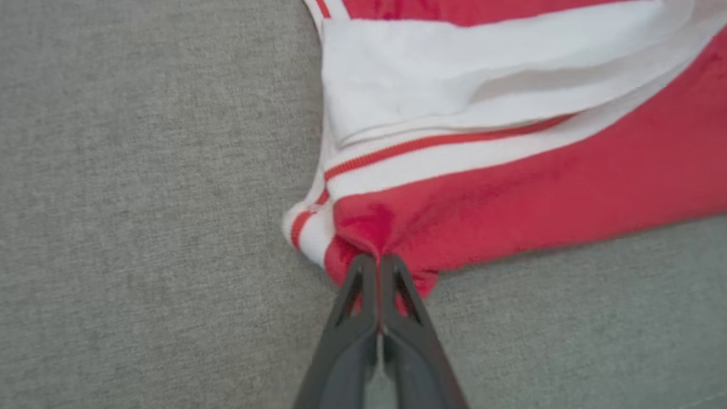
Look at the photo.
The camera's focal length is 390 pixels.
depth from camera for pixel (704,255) It's about 144 millimeters away.
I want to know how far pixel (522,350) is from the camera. Depth: 134 millimeters.
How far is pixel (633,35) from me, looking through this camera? Estimated at 151 millimeters.
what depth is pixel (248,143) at Somewhere near 141 millimeters.
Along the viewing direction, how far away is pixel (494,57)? 145 millimeters.
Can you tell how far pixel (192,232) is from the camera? Estimated at 135 millimeters.
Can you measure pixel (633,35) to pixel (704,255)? They're about 93 millimeters apart.
